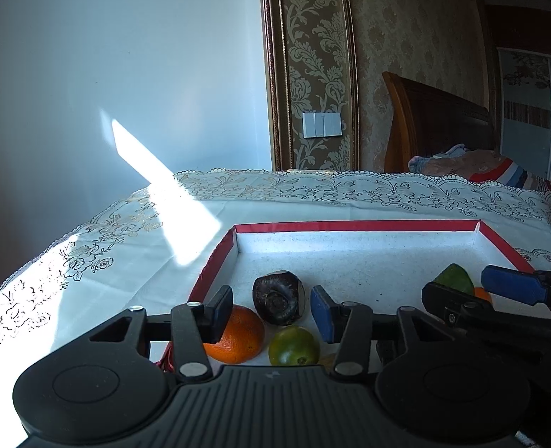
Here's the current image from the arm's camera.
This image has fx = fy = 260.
Estimate how far from the lens the round green fruit near 294,346 is. [centimetres]

14.5

Tell me the depth offset from the dark brown fruit near 278,302 to the spot at pixel 165,231. [centimetres]

18.8

Where along the depth axis is the spot at pixel 194,278, counting from the camera in centimetres?

26.1

What is the distance between the camera and the spot at pixel 338,176 in centimetres?

56.6

